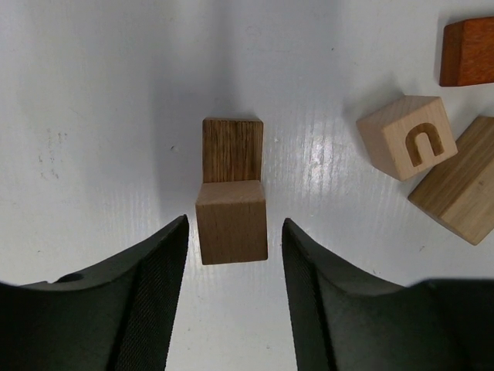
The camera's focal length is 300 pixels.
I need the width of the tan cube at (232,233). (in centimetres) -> 2.9 cm.
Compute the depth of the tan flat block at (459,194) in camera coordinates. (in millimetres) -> 148 mm.
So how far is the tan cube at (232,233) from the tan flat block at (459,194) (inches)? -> 4.5 in.
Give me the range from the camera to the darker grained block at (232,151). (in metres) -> 0.150 m.
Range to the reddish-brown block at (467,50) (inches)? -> 5.6 in.
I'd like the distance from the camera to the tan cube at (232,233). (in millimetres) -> 130 mm.
